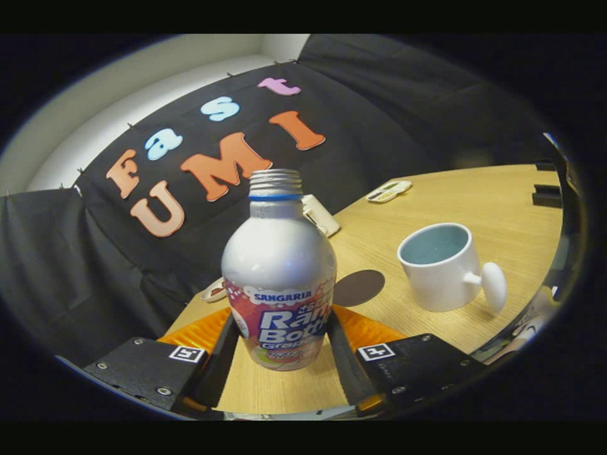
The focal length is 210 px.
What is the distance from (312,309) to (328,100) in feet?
3.113

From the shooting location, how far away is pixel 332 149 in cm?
78.3

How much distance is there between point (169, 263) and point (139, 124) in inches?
32.48

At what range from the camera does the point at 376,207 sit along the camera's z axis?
0.532 meters

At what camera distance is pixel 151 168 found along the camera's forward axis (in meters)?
0.703

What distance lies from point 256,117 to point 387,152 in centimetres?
57.9

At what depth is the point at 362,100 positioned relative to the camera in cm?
74.1

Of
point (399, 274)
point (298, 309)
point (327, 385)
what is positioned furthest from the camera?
point (399, 274)

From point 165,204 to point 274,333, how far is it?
34.86 inches

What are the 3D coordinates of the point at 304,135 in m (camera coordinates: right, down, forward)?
(0.015, -0.426, 0.764)

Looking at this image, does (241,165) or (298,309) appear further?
(241,165)

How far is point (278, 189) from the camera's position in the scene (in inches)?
3.74

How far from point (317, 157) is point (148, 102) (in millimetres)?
999

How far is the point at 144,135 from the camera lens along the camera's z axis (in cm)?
66.9

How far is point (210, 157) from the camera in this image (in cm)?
73.6

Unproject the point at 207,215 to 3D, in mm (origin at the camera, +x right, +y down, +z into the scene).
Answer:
(-394, -59, 787)

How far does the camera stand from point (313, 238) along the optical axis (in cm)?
9.9

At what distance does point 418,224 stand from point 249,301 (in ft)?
1.065

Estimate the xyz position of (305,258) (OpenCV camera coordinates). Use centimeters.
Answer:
(0.1, 1.6, 9.2)

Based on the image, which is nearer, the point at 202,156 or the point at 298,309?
the point at 298,309

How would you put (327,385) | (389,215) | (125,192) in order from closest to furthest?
(327,385) < (389,215) < (125,192)

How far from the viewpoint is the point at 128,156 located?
66.6cm

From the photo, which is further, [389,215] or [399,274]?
[389,215]
